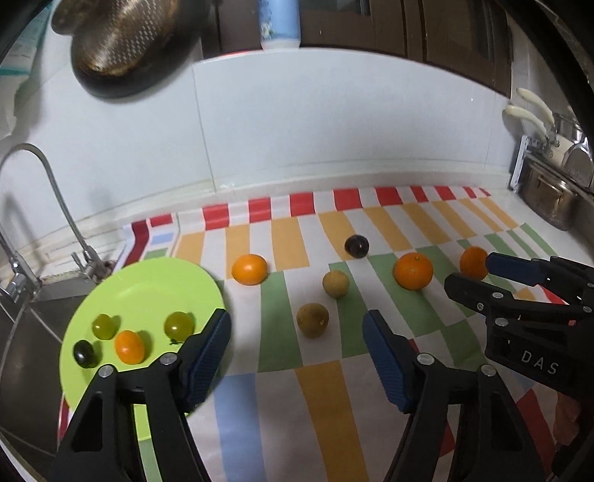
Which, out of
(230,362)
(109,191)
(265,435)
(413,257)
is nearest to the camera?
(265,435)

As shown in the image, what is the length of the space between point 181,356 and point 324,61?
1.193 ft

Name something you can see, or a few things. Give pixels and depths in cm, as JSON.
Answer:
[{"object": "striped cloth", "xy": [283, 404], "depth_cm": 14.3}]

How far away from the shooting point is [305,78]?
0.900 feet

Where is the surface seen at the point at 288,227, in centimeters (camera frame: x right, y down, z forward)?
(-1.1, -1.9, 32.7)

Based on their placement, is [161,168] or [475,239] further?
[161,168]

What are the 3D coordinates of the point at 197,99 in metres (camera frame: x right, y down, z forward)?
(-0.138, -0.200, 0.263)

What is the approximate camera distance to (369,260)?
0.866 feet

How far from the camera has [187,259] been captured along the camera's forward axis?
28.8 cm

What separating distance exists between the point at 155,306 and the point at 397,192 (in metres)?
0.401

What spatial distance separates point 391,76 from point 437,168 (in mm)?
203

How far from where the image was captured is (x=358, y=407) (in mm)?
137

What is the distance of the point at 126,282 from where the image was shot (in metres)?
0.236

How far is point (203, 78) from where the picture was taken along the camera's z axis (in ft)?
0.808

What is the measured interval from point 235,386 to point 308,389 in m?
0.058

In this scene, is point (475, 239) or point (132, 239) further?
point (132, 239)

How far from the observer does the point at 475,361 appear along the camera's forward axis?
0.479 ft

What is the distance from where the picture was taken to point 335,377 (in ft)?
0.522
